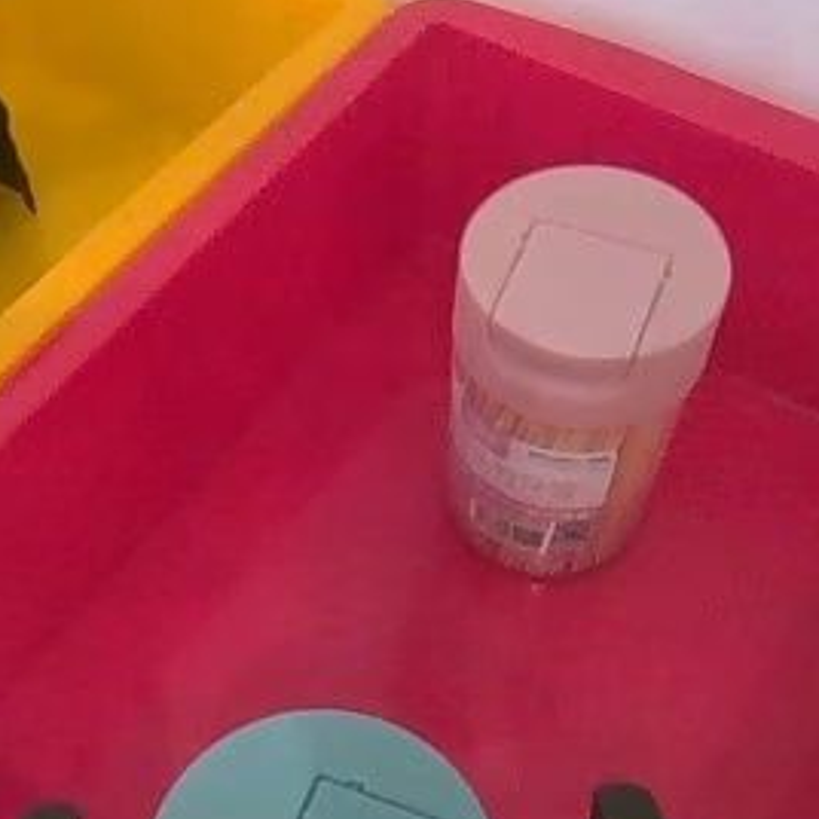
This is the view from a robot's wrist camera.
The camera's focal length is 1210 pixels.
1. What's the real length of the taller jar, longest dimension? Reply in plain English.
Along its longest axis, the taller jar measures 8.7 cm.
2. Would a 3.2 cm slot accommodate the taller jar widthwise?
no
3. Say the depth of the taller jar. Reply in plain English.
The picture puts the taller jar at a depth of 21.1 cm.
